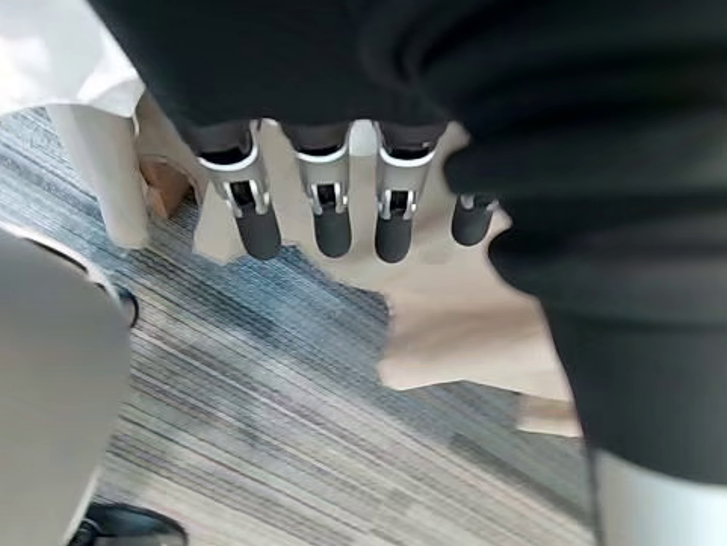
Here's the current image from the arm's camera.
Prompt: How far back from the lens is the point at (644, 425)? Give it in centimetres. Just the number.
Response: 7.3

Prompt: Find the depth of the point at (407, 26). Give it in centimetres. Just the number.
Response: 6.3

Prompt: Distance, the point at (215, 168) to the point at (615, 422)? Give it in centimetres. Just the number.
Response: 11.2

